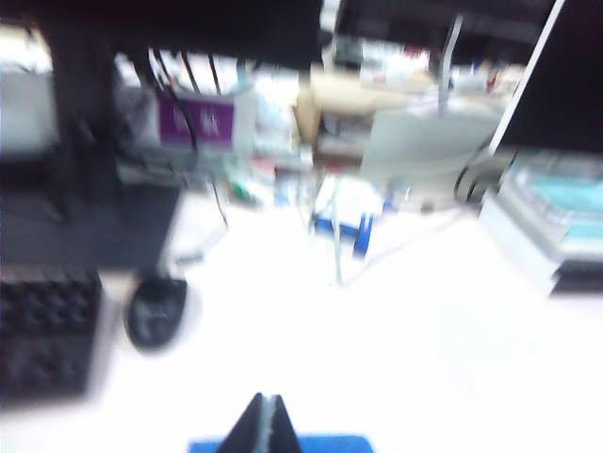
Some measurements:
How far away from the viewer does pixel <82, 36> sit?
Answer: 0.432 meters.
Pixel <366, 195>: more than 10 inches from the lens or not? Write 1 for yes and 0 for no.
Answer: 1
